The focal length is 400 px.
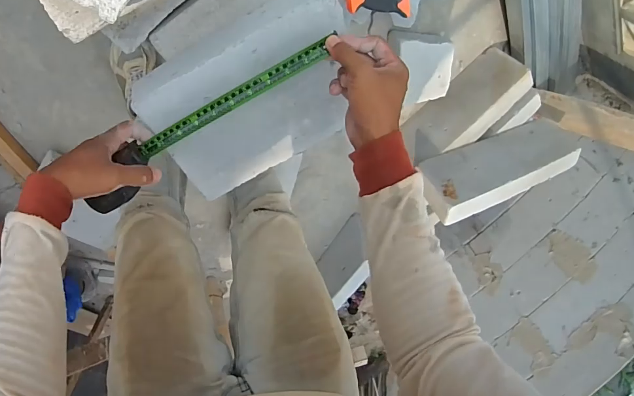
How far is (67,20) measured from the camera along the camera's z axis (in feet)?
1.138

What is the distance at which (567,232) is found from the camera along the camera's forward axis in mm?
1348

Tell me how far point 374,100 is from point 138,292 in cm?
39.8

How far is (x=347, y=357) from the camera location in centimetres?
54.9

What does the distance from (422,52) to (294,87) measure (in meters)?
0.707

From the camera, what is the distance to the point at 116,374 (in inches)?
17.67

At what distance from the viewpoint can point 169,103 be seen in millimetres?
461

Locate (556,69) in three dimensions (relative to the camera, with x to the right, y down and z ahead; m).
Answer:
(0.990, -0.450, 1.344)

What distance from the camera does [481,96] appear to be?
121.6 cm

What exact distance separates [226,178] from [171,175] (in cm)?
21.0

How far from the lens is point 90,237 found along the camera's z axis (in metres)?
1.065

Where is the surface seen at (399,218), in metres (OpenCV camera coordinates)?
(0.086, 0.022, 0.414)

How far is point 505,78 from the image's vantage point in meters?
1.191

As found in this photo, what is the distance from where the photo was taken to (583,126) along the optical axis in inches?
52.65

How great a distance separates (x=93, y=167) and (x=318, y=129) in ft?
1.060

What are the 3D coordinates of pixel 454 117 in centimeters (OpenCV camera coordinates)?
(45.9, -24.5, 125.3)

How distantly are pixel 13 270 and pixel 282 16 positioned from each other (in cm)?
40.9
